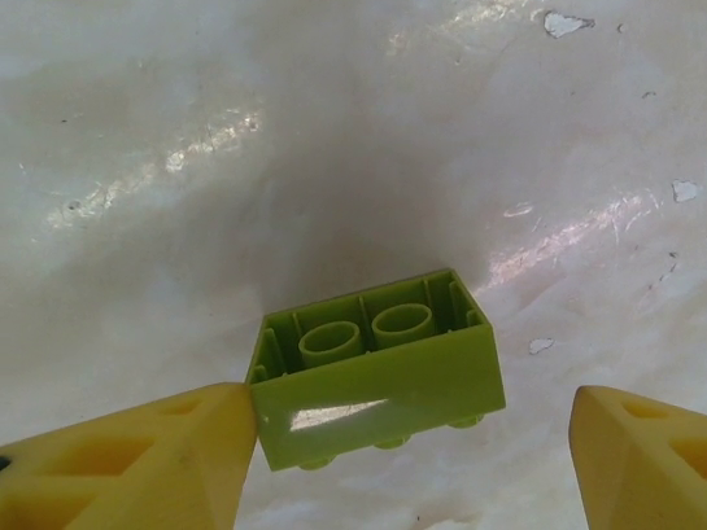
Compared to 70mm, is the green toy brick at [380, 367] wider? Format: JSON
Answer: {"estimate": false}
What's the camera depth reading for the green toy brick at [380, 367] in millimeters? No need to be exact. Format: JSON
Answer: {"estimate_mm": 95}
